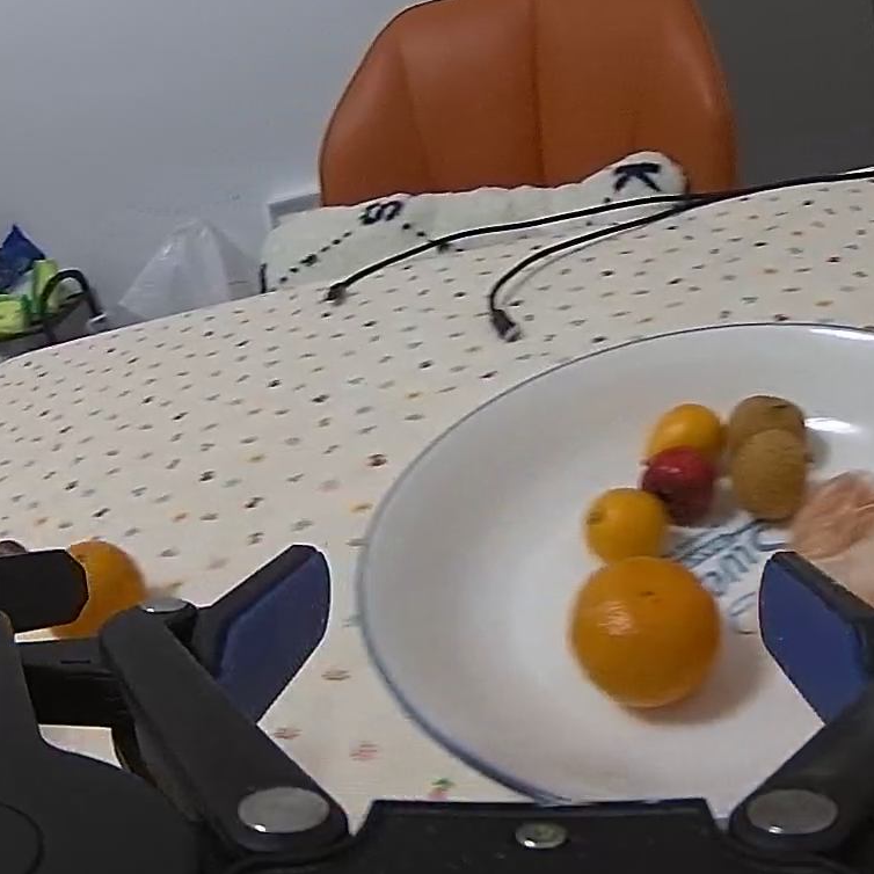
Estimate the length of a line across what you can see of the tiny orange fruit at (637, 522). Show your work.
Actual size ≈ 2.6 cm
Edge pixels: (583, 531), (668, 518)
Size in the image = √((668 - 583)² + (531 - 518)²) = 86 px
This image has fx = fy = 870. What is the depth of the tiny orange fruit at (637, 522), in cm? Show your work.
Distance from the camera = focal length · actual size / size in the image = 870 · 2.6 / 86 = 26.3 cm
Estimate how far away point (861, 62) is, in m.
1.678
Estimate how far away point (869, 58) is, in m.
1.671
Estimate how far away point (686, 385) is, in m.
0.315
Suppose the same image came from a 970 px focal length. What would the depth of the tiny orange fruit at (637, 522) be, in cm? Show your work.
Distance from the camera = focal length · actual size / size in the image = 970 · 2.6 / 86 = 29.3 cm
